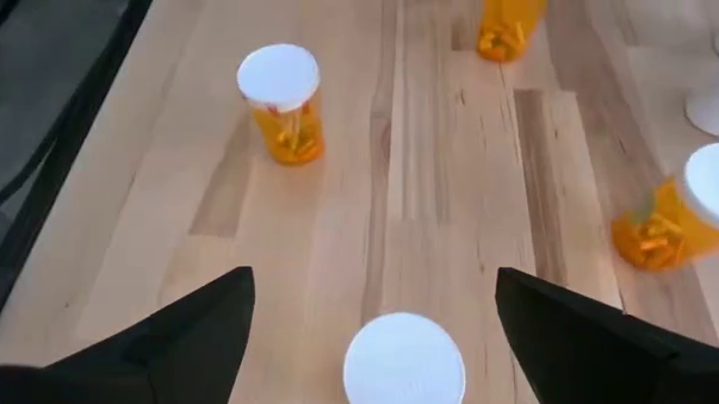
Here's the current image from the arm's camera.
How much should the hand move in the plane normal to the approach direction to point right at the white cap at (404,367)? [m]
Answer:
0.011m to the right and 0.048m down
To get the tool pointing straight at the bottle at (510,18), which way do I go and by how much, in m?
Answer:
0.104m to the right and 0.089m up
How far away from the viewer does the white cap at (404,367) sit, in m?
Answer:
~0.143m
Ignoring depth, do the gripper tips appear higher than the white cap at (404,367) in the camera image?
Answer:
yes
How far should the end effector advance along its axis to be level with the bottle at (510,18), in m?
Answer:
~0.202m
